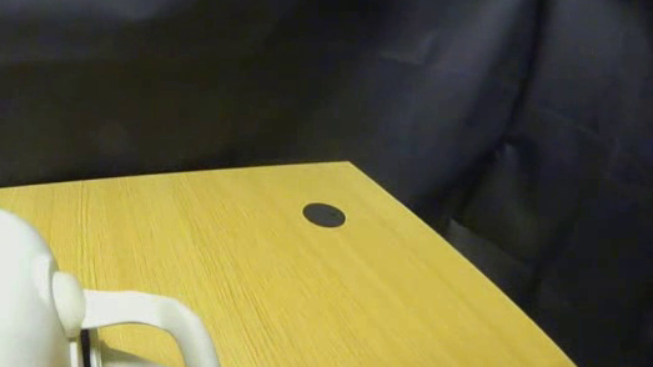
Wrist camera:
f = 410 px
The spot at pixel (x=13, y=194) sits 40 cm from the camera.
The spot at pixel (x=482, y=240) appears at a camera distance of 91 cm.
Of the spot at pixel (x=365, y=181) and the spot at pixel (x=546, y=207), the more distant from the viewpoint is the spot at pixel (x=546, y=207).
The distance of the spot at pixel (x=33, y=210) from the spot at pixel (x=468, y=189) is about 85 cm.
